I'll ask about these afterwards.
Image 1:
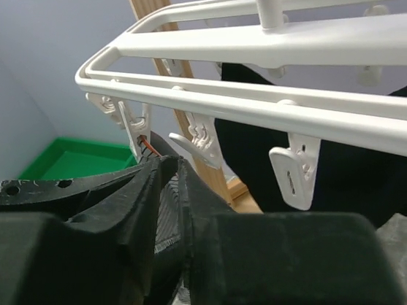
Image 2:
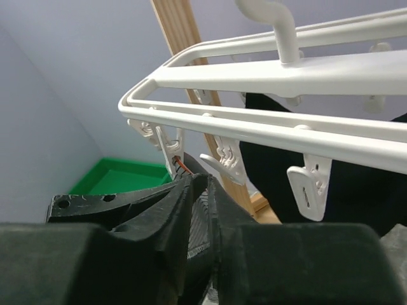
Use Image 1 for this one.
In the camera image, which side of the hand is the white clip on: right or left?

right

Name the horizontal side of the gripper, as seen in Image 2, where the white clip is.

right

